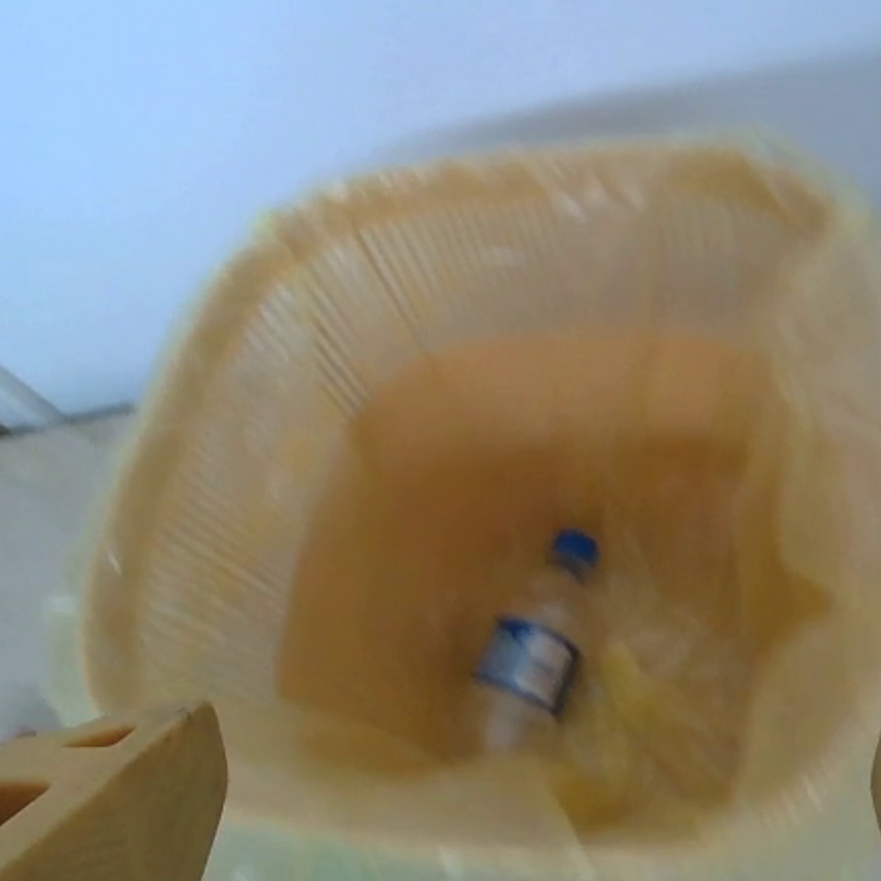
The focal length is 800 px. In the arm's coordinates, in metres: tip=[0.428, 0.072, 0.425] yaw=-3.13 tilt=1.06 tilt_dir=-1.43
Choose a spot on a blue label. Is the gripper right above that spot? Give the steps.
Blue label: pixel (528, 662)
Spot straight below the gripper: (652, 849)
Offset right in the image ≈ -0.089 m
Offset up in the image ≈ 0.123 m
Image right, in the arm's axes = (cos(yaw), sin(yaw)) = (cos(-3.13), sin(-3.13)) = (-1.000, -0.012)
Image up, in the arm's axes = (-sin(yaw), cos(yaw)) = (0.012, -1.000)
Move = offset right · image right + offset up · image up = -0.089 · (-1.000, -0.012) + 0.123 · (0.012, -1.000) = (0.090, -0.122) m
New position = tip + move = (0.428, 0.072) + (0.090, -0.122) = (0.518, -0.050) m
Length of the move = √(0.090² + (-0.122)²) = 0.152 m
Lined up (within 0.02 m)? 0.152 ≥ 0.02, so no
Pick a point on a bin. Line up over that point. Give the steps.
Bin: pixel (183, 496)
Spot straight below the gripper: (652, 849)
Offset right in the image ≈ -0.167 m
Offset up in the image ≈ 0.122 m
Image right, in the arm's axes = (cos(yaw), sin(yaw)) = (cos(-3.13), sin(-3.13)) = (-1.000, -0.012)
Image up, in the arm's axes = (-sin(yaw), cos(yaw)) = (0.012, -1.000)
Move = offset right · image right + offset up · image up = -0.167 · (-1.000, -0.012) + 0.122 · (0.012, -1.000) = (0.168, -0.120) m
New position = tip + move = (0.428, 0.072) + (0.168, -0.120) = (0.596, -0.048) m
Length of the move = √(0.168² + (-0.120)²) = 0.206 m
Lined up before the move (within 0.02 m)? 0.206 ≥ 0.02, so no
